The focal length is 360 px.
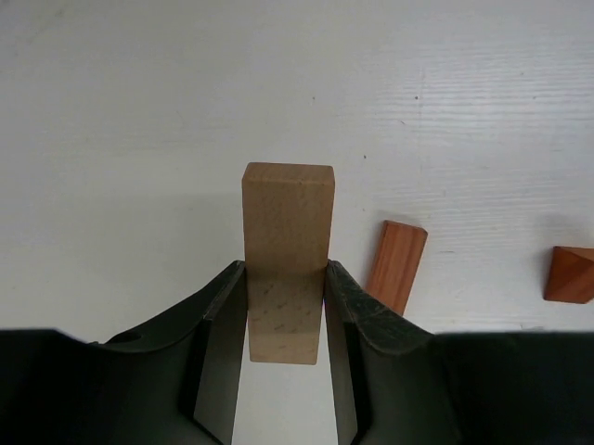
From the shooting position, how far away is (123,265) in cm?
29.7

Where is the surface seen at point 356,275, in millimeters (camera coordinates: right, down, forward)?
(44, 37, 276)

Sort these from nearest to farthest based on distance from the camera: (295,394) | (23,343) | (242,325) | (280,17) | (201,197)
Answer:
(23,343)
(242,325)
(280,17)
(201,197)
(295,394)

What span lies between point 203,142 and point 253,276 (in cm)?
16.4

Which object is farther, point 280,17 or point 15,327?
point 15,327

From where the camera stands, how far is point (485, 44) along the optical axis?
9.31 inches

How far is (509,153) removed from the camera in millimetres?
248

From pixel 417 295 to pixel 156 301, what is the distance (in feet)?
0.69

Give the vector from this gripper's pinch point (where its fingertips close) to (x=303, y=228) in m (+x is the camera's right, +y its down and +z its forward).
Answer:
(0.007, -0.016, -0.020)

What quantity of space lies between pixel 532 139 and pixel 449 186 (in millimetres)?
62

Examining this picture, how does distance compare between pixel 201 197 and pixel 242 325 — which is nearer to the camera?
pixel 242 325

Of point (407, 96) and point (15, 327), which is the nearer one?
point (407, 96)

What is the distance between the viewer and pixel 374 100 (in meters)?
0.25

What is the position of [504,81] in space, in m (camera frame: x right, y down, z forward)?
(0.136, -0.098, 0.239)

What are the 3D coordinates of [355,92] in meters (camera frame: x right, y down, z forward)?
(0.039, -0.094, 0.251)

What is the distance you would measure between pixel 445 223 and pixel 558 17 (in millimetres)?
148

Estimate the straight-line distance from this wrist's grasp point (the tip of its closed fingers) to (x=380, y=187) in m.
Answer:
0.14

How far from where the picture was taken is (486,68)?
239 mm

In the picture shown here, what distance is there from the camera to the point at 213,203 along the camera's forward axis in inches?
10.94

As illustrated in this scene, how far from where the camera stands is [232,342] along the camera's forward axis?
111mm

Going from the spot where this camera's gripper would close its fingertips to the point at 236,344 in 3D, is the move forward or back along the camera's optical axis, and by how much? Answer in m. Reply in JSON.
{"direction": "back", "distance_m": 0.031}

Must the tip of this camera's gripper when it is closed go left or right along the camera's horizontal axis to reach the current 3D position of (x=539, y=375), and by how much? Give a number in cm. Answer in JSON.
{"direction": "right", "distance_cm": 2.7}

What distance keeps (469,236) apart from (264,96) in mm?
178

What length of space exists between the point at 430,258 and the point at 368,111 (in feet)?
0.38

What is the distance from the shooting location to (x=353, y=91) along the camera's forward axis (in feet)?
0.82

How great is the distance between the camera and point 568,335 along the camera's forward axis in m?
0.03

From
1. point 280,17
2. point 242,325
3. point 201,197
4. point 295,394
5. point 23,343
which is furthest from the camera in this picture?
point 295,394
